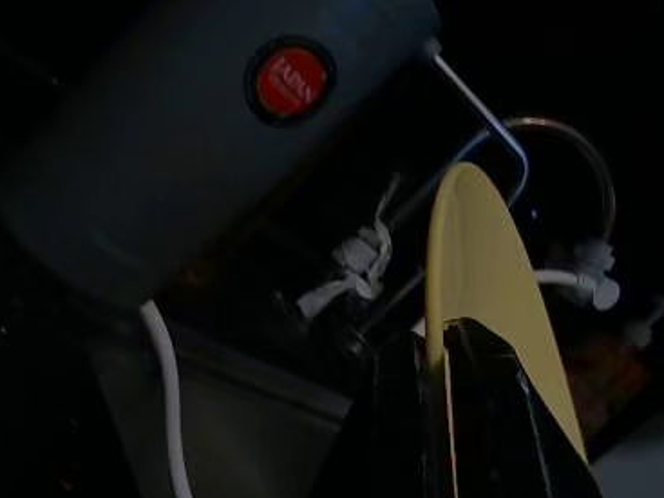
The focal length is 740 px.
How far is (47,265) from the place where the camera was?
38.0 centimetres

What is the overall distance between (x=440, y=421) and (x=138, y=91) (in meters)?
0.299

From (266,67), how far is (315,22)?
32 millimetres

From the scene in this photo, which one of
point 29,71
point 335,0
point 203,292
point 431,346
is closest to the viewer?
point 431,346

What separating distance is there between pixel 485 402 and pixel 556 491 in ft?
0.044

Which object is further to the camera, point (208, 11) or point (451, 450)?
point (208, 11)

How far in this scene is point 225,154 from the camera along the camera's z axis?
368 millimetres

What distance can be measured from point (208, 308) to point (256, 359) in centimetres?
5.8

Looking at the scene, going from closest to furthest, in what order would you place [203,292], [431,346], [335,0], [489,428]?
[489,428]
[431,346]
[335,0]
[203,292]

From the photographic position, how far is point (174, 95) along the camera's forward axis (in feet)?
1.158

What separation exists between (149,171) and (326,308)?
0.839ft

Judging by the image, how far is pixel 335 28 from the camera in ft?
1.133

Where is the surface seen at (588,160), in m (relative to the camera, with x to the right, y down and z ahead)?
(0.219, -0.075, 0.607)

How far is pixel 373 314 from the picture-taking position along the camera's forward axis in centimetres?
57.9

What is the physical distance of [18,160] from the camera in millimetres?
367

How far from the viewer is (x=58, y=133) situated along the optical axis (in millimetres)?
358

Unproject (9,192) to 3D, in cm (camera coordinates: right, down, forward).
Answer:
(-15.7, -2.8, 36.5)

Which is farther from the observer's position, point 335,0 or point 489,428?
point 335,0

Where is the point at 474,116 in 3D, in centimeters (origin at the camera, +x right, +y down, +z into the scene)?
(8.7, -8.1, 43.8)

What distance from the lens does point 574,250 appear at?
2.055ft

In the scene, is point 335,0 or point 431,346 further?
point 335,0

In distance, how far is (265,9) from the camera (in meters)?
0.342

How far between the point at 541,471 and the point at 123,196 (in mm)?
325
